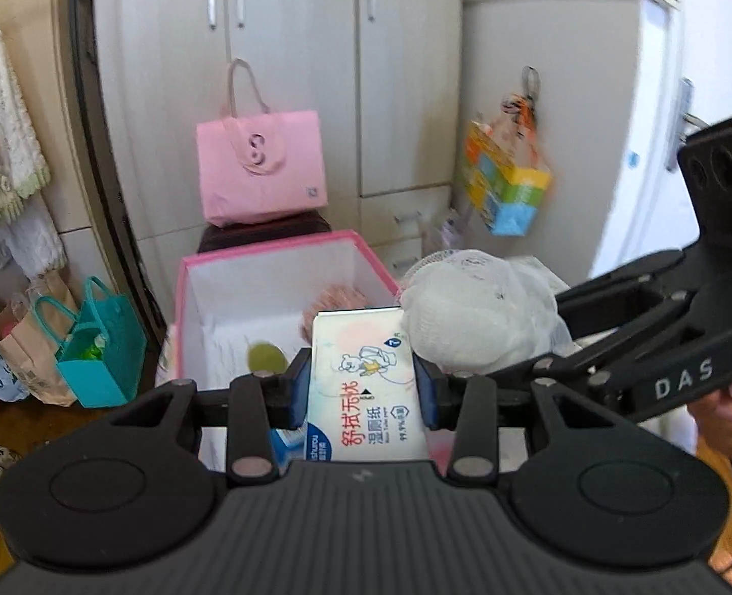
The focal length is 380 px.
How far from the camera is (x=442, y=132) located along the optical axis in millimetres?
1136

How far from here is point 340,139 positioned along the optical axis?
1.03m

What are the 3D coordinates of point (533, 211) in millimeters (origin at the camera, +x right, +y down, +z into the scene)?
(422, -209, 867)

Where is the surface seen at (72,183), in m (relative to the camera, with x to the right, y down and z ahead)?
(-0.907, -0.331, 0.862)

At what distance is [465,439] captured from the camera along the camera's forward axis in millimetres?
71

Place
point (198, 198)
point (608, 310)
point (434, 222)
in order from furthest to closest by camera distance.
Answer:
point (434, 222), point (198, 198), point (608, 310)

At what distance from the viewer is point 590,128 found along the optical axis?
0.65m

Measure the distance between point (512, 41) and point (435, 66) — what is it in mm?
271

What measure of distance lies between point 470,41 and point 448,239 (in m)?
0.68

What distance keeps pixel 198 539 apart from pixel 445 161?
4.257 ft

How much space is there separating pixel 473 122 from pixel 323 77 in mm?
432

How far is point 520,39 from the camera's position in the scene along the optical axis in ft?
2.51

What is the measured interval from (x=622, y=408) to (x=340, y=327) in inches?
4.53

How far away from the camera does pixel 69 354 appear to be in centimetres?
80.2

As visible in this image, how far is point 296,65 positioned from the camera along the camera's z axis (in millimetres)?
853

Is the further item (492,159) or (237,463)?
(492,159)

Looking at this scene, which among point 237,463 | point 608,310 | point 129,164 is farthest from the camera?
point 129,164

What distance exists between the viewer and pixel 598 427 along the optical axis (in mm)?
72

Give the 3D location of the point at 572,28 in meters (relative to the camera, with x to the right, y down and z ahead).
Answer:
(0.467, -0.583, 0.581)

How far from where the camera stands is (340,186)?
111.8 cm

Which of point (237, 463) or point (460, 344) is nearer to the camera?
point (237, 463)

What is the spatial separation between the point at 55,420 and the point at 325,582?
1492 mm

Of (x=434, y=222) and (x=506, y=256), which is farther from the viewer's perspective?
(x=434, y=222)
